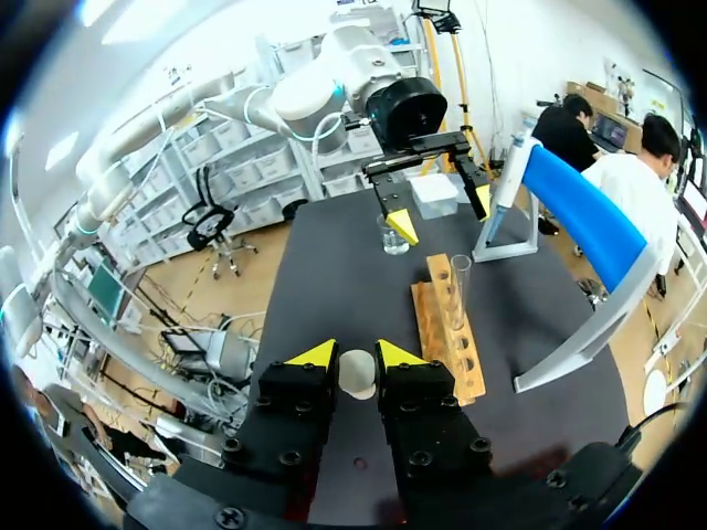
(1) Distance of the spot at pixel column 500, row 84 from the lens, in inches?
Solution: Its depth is about 63.0 inches.
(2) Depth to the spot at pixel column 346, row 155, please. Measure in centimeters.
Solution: It's roughly 178.7 centimeters from the lens.
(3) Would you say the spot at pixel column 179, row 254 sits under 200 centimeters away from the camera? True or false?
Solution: False
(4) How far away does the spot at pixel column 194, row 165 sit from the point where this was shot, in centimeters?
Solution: Approximately 169.4 centimeters.
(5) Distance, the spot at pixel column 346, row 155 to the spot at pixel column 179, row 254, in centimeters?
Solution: About 272.7 centimeters, straight-line.
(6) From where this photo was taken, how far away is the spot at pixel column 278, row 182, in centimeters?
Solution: 221.1 centimeters.
